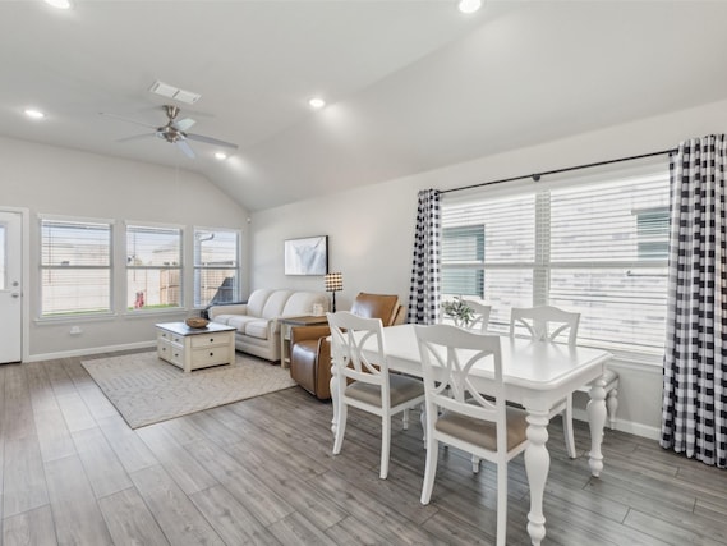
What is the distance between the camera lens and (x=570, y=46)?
251cm

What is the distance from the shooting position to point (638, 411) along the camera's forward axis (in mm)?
2807

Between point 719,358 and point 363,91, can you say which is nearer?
point 719,358

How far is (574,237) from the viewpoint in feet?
10.4

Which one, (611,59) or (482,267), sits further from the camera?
(482,267)

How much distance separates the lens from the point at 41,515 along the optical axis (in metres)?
2.01

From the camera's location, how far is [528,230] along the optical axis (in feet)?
11.5

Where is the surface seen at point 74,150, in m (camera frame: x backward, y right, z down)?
(-5.65, -4.28, -1.83)

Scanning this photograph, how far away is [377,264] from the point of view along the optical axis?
4.96 metres

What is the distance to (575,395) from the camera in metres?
3.09

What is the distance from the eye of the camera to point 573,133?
3.11 meters

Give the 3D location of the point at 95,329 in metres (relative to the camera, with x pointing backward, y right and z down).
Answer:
(-5.86, -4.13, 0.87)

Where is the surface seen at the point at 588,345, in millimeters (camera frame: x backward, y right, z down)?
(-3078, 1924, 621)

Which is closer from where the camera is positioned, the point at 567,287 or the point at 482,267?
the point at 567,287

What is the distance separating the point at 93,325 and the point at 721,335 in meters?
7.41

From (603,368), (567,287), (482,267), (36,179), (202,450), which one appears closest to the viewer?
(603,368)

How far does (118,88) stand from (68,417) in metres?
3.09

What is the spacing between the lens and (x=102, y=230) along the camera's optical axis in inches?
235

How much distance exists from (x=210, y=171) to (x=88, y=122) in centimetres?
217

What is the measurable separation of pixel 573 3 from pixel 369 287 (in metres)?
3.60

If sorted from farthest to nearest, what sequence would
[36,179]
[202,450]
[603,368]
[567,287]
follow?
[36,179]
[567,287]
[202,450]
[603,368]

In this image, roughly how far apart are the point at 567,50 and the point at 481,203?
1575 mm

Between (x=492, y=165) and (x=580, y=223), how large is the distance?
104cm
